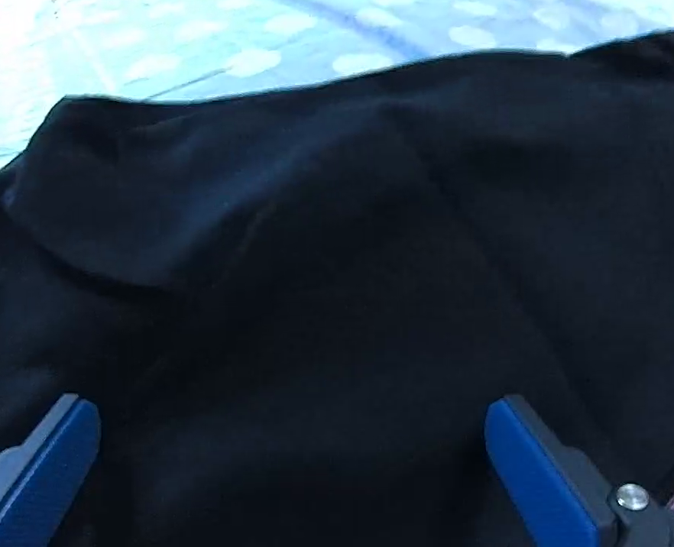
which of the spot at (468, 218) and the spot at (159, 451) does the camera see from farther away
My answer is the spot at (468, 218).
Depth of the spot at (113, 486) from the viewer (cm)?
It's about 9.3 centimetres away.
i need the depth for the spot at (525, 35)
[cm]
Close to 25.8 centimetres.
